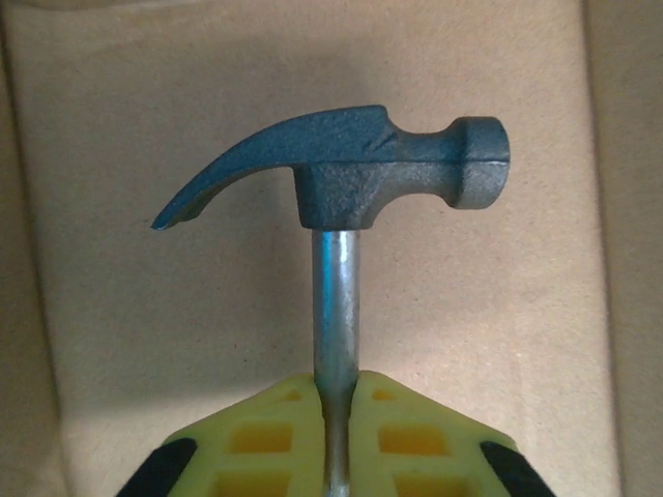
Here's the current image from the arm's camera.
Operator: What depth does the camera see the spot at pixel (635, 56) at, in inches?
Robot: It's about 4.5 in away.
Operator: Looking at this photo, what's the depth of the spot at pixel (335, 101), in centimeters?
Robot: It's roughly 11.4 cm from the lens.
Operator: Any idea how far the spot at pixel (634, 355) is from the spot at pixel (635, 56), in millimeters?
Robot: 89 mm or so.
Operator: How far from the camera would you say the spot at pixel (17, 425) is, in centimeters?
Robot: Roughly 9.7 cm from the viewpoint.
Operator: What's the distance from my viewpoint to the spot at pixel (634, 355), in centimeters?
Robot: 12.4 cm from the camera.
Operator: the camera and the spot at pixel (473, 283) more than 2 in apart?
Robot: yes
